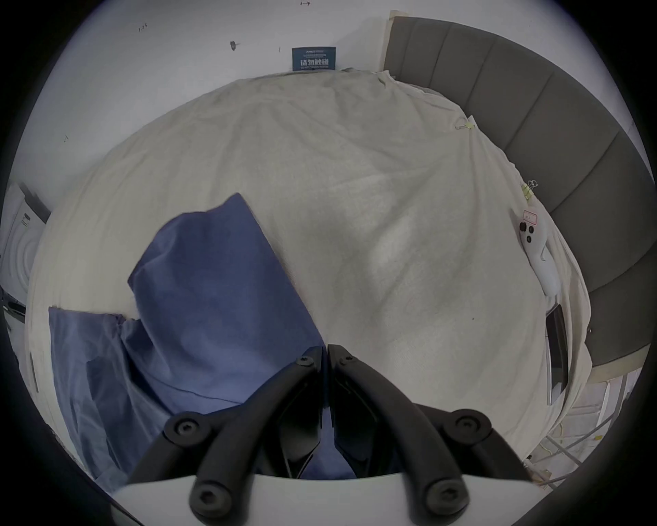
<question>Please tell me the depth of point <420, 371> as seen from the camera. A rough figure will do.</question>
<answer>about 14 centimetres</answer>
<question>Give me the range from the camera to point <455, 172>. A rough figure will do.</question>
<answer>about 22 centimetres</answer>
<question>If I'm looking through this camera, how far away is point <244, 118>? A rough figure will do.</question>
<answer>about 28 centimetres</answer>
